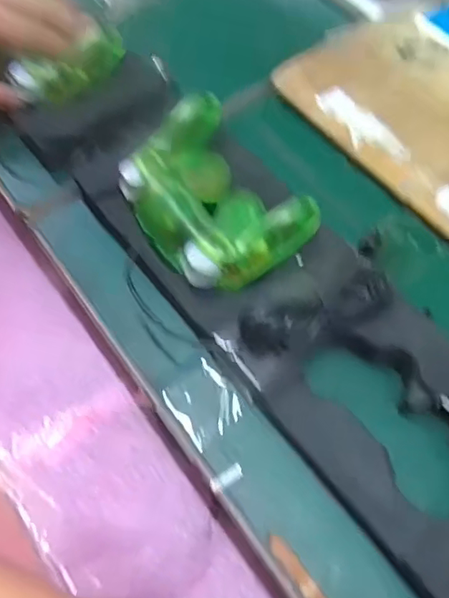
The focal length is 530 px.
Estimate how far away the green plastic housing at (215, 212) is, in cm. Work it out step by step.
Opposite edges: (150, 135), (275, 267)
True span ~ 13.4 cm
Span in pixels = sqrt((275 - 150)**2 + (267 - 135)**2) = 182 px
Distance from the camera = focal length * true span / span in pixels = 530 * 13.4 / 182 = 39.0 cm
